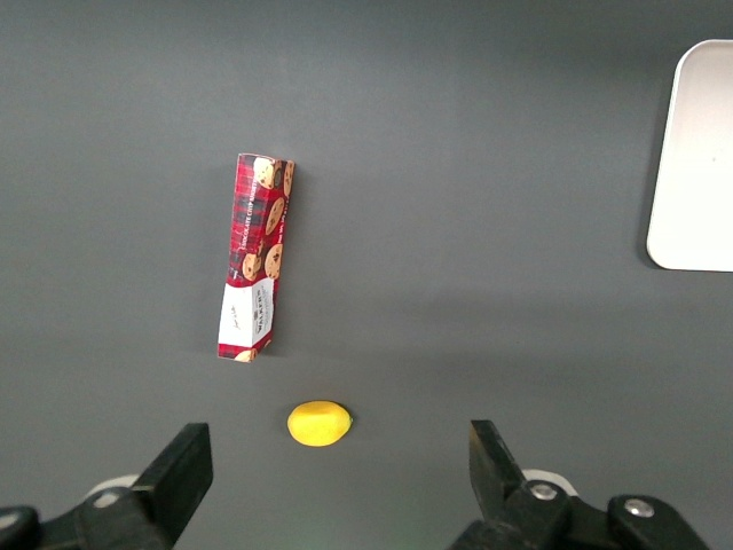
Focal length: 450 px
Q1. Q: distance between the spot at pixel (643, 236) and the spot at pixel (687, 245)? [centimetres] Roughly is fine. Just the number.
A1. 6

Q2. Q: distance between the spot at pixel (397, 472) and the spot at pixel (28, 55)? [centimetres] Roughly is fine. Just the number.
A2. 69

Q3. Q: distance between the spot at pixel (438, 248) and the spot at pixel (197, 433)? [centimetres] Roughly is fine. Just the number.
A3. 46

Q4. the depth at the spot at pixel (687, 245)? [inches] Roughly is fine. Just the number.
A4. 22

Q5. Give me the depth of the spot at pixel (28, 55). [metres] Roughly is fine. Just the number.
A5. 0.51

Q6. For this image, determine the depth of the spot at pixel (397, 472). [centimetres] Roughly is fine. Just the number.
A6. 62

